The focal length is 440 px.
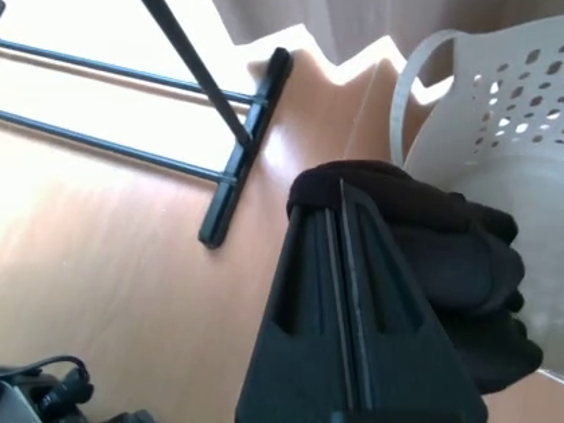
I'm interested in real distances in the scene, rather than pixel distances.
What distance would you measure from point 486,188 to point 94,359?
72.0 cm

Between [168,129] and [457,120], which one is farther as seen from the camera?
[168,129]

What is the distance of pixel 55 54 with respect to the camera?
0.956 meters

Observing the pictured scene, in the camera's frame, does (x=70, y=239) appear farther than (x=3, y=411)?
Yes

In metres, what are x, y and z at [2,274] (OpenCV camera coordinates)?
(-0.538, 0.122, 0.852)

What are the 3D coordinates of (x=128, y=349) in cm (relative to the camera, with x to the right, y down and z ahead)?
(-26.3, 23.8, 75.4)

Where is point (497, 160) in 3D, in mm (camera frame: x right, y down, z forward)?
(343, -81, 674)

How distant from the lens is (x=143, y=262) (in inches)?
31.27

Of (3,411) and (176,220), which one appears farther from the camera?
(176,220)

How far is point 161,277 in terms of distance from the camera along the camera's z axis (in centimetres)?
77.8

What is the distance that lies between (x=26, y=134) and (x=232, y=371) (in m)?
0.663

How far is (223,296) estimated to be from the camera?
74.3cm

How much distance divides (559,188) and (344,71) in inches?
16.51

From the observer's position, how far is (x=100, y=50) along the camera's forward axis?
947mm

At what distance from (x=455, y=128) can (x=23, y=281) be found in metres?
0.805

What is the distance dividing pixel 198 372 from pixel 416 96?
60.7 centimetres

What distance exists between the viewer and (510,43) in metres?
0.435

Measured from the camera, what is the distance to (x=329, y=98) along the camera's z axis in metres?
0.806

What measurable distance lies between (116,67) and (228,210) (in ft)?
1.350

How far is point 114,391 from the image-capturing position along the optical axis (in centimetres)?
73.8

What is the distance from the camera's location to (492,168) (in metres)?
0.679
